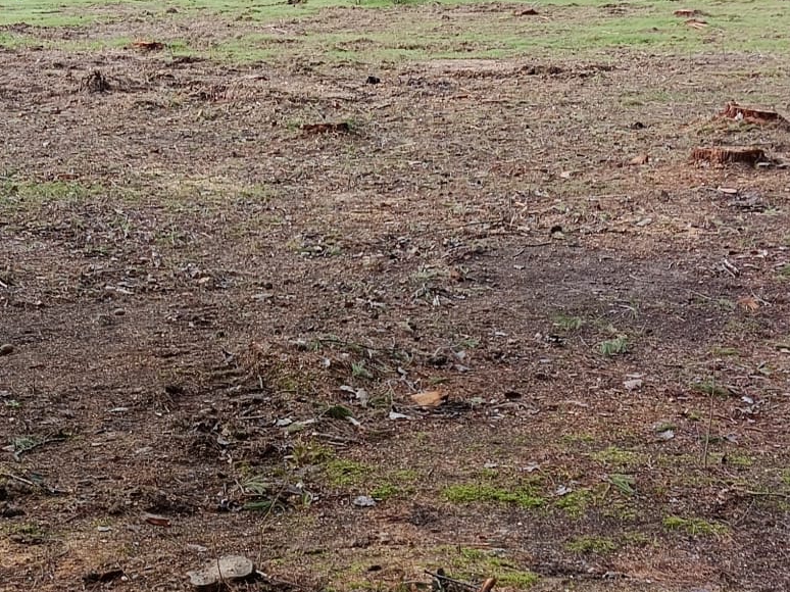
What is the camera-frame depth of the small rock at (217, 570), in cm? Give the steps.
Edges: (189, 580), (253, 562)
Physical size parallel to the image plane: about 20.5 cm
Size in pixels = sqrt((253 - 189)^2 + (580 - 562)^2) = 66 px
Focal length: about 1370 px
Depth = focal length * physical size / size in pixels = 1370 * 20.5 / 66 = 425.5 cm
